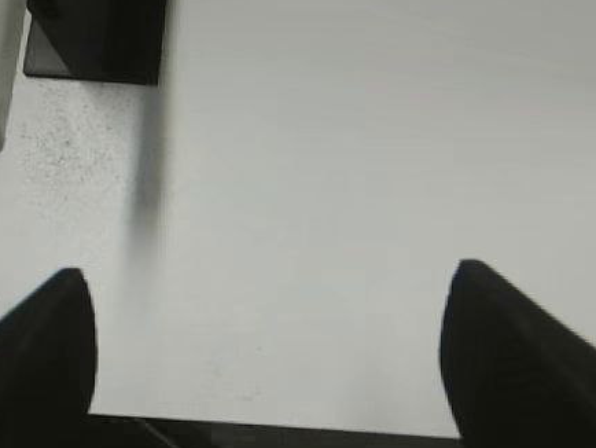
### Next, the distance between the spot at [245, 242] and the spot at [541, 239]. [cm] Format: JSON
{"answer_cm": 16.6}

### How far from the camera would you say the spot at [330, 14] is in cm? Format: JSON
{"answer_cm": 40.2}

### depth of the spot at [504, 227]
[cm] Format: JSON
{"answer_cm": 38.4}

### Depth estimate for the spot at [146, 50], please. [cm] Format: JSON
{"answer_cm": 38.9}

